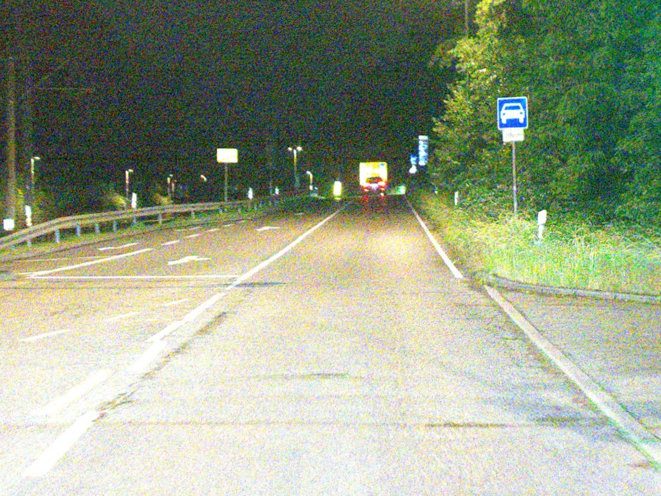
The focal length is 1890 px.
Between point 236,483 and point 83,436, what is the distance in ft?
7.01

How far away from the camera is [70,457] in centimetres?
1093

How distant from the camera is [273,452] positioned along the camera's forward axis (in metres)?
11.4

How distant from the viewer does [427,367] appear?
16.9 meters

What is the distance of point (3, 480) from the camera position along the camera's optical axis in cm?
993

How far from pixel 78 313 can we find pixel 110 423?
35.8 feet

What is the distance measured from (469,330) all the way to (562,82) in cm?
1827

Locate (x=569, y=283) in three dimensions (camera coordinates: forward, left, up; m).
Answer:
(26.91, -3.39, -0.50)

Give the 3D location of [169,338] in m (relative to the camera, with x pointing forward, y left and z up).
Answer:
(19.91, 1.70, -0.95)

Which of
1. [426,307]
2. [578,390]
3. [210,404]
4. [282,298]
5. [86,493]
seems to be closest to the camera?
[86,493]

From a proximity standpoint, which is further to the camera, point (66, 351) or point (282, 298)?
point (282, 298)

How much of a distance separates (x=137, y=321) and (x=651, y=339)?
6.22 m

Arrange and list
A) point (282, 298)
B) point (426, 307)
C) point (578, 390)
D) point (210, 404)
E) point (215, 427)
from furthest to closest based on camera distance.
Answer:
point (282, 298)
point (426, 307)
point (578, 390)
point (210, 404)
point (215, 427)

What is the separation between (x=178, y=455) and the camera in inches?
435

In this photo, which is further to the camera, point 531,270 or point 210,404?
point 531,270

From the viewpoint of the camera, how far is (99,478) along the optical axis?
10.1 metres

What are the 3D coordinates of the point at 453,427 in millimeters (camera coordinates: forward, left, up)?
(12501, -809, -1173)

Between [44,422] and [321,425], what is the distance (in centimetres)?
186

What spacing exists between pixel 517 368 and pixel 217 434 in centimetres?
514

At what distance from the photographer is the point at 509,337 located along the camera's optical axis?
66.3 ft

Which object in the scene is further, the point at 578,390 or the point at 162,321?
the point at 162,321

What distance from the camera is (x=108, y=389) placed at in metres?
14.8

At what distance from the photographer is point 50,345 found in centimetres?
1875
